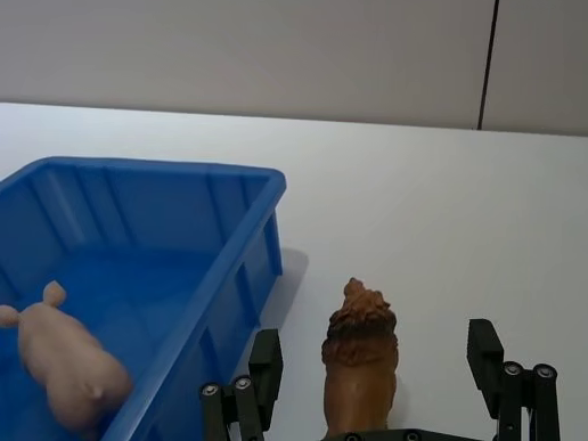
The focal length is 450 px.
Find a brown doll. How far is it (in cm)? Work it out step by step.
Pixel: (358, 374)
Edges: (321, 357), (398, 357)
Size in the image = 398 - 321 = 77 px
Actual size ≈ 3.3 cm
Depth = focal length * actual size / size in the image = 450 * 3.3 / 77 = 19.3 cm
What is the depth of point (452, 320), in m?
0.285
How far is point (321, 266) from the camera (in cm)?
32.8
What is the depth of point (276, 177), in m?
0.284
